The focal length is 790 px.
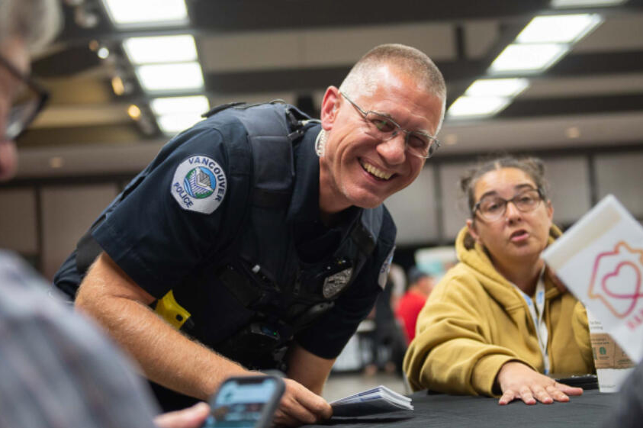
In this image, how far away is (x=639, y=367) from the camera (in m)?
0.63

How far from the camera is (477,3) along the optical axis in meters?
4.96

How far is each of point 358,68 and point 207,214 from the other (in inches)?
22.6

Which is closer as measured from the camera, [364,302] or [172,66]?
[364,302]

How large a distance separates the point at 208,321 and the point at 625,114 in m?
7.32

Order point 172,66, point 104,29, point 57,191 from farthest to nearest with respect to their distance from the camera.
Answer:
point 57,191, point 172,66, point 104,29

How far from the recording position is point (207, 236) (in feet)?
5.62

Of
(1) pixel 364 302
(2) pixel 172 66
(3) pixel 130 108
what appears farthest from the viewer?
(3) pixel 130 108

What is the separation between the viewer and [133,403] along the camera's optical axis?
1.58ft

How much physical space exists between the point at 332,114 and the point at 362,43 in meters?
5.50

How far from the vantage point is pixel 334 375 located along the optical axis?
1023 centimetres

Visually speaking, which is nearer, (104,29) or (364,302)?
(364,302)

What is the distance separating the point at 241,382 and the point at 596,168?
1004 centimetres

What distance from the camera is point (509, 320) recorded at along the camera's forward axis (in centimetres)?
229

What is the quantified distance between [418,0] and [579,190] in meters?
5.91

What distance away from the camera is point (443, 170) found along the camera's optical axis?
1026cm

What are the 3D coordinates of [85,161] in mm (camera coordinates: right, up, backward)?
(-2832, 632, -9538)

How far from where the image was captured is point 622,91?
26.9 feet

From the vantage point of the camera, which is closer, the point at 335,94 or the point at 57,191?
the point at 335,94

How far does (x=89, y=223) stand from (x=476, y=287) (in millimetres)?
8430

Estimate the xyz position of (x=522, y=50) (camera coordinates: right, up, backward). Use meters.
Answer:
(1.43, 1.16, -5.54)

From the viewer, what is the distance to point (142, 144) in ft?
28.3

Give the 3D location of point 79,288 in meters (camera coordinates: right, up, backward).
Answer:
(-0.54, -0.17, -1.78)
